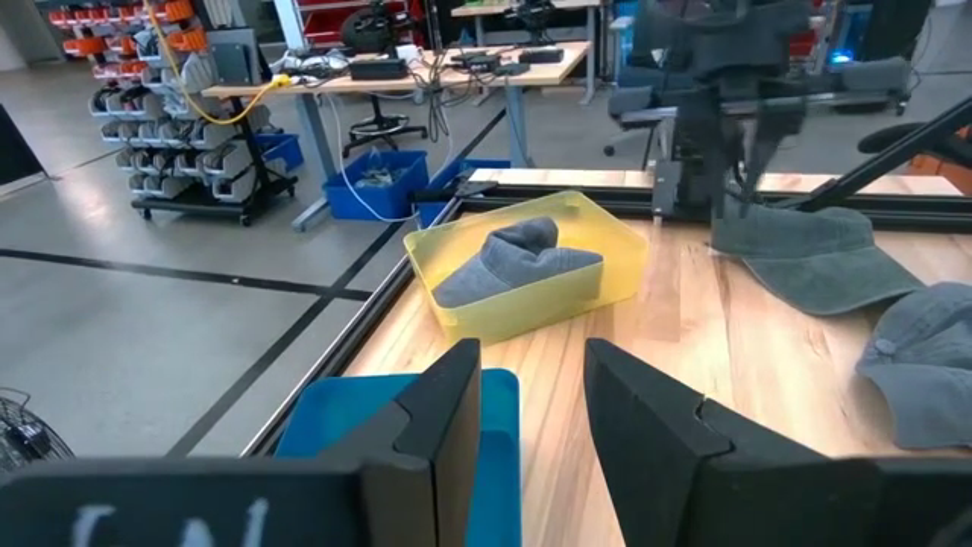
Where does the blue bin located at (339, 401) sit relative to the end effector, in its frame, along all three axes? left by 14.4 centimeters / down by 19.4 centimeters / forward by 27.3 centimeters
Would you say the yellow bin located at (549, 301) is left or right of the gripper? right
How far ahead of the fingertips is the yellow bin located at (549, 301), measured along the gripper's pointing direction? 39.7 centimeters
